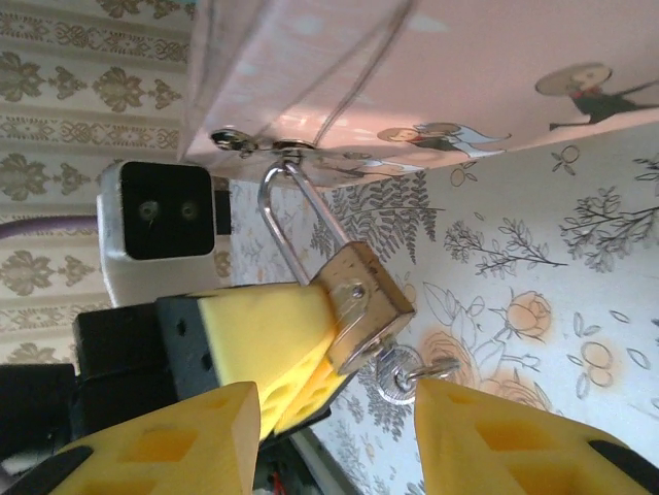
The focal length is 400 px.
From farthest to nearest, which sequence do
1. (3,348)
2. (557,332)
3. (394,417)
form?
(3,348) → (394,417) → (557,332)

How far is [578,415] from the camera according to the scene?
13.0cm

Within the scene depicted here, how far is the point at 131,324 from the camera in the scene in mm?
147

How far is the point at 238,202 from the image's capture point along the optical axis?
57.6 cm

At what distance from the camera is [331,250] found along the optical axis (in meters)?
0.299

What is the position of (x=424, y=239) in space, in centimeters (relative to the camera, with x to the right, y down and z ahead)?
(4.6, -0.4, 19.9)

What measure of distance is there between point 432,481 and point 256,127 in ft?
0.324

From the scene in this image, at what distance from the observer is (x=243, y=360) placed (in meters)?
0.111

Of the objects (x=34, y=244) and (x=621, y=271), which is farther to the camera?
(x=34, y=244)

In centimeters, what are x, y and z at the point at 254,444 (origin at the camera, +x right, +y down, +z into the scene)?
(-1.7, 4.4, 8.9)

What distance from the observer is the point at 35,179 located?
587mm

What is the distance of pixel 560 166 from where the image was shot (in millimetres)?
133

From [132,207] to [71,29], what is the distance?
60.9cm

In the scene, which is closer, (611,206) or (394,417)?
(611,206)

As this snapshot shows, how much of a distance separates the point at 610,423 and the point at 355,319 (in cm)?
8.7

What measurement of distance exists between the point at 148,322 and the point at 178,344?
0.027 meters

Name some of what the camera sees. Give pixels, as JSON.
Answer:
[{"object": "key", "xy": [396, 376]}]

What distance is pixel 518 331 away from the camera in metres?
0.150
